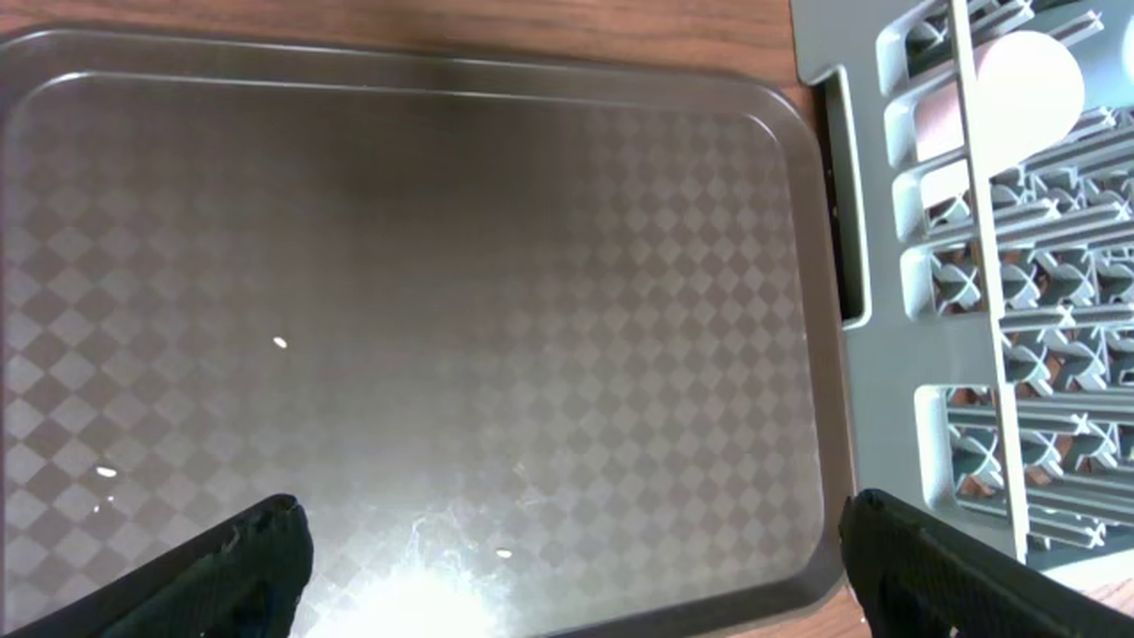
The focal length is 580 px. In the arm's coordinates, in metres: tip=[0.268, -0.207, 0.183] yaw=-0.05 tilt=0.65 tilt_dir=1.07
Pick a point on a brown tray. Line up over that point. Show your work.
Brown tray: pixel (419, 289)
Where the gripper would land: (441, 434)
Offset right in the image ≈ -0.013 m
Offset up in the image ≈ 0.067 m
Image right, in the arm's axes = (cos(yaw), sin(yaw)) = (cos(-0.05), sin(-0.05)) = (0.999, -0.050)
Image up, in the arm's axes = (-sin(yaw), cos(yaw)) = (0.050, 0.999)
Move = offset right × image right + offset up × image up = -0.013 × (0.999, -0.050) + 0.067 × (0.050, 0.999) = (-0.010, 0.068) m
New position = tip + move = (0.268, -0.207) + (-0.010, 0.068) = (0.258, -0.139) m
Length of the move = √((-0.010)² + 0.068²) = 0.069 m
Lined up to begin with (within 0.02 m)? 0.069 ≥ 0.02, so no
